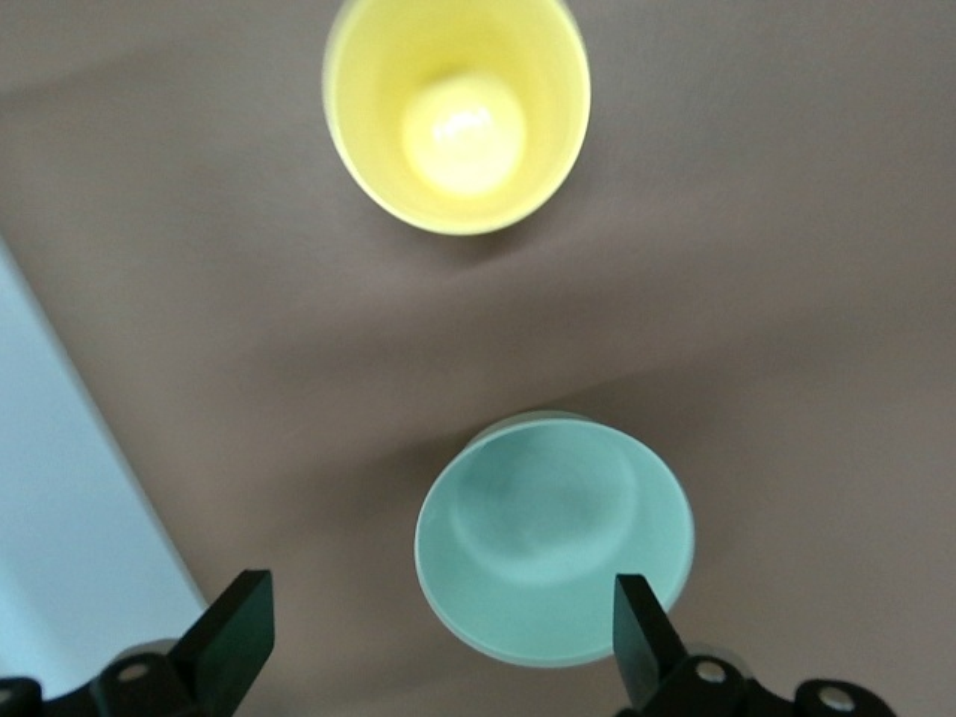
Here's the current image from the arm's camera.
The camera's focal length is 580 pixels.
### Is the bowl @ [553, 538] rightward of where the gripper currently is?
yep

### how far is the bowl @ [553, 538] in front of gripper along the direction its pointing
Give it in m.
Close to 0.133 m.

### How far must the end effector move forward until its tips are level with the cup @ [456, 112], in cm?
Estimated 9.0 cm.

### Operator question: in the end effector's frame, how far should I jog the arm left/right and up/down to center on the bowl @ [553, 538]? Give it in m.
It's 0.047 m to the right and 0.039 m down in the gripper's frame.

